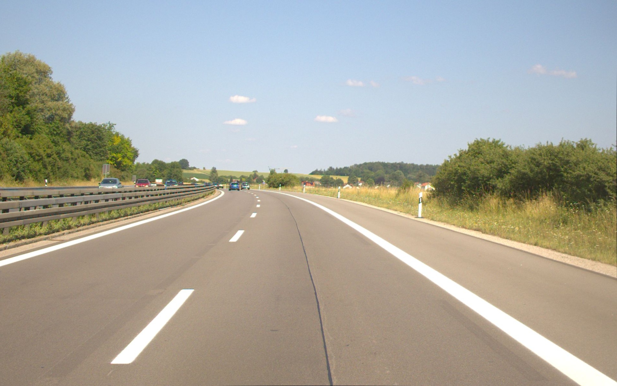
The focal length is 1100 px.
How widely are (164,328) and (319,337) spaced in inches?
64.4

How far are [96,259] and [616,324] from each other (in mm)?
10684

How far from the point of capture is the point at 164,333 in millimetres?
10758

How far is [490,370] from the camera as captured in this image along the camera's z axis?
29.1 feet

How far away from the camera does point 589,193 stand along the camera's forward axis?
35494mm

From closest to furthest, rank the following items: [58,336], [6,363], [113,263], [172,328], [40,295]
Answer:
[6,363]
[58,336]
[172,328]
[40,295]
[113,263]

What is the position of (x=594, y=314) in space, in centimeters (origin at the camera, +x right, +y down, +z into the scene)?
(333, 144, 1269)

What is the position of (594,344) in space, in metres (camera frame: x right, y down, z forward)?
(2.75, 1.47, 10.50)

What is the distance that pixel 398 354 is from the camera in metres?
9.65

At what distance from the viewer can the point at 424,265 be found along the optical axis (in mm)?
19553

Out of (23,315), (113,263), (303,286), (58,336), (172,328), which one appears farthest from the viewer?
(113,263)

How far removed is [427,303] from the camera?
13.6 metres

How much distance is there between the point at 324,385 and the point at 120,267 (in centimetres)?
1076

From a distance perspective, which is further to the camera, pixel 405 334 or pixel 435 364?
pixel 405 334

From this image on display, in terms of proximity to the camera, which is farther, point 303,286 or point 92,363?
point 303,286

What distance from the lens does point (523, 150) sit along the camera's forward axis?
160 ft

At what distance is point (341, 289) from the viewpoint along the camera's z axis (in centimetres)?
1521

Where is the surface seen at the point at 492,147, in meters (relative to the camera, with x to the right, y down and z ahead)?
(9.08, -2.01, 53.74)

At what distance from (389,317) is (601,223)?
66.0 feet

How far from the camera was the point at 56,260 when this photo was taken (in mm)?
19531

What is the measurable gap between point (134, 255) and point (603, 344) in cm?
1224

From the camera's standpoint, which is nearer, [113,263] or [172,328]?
[172,328]

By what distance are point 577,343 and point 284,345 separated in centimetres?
276
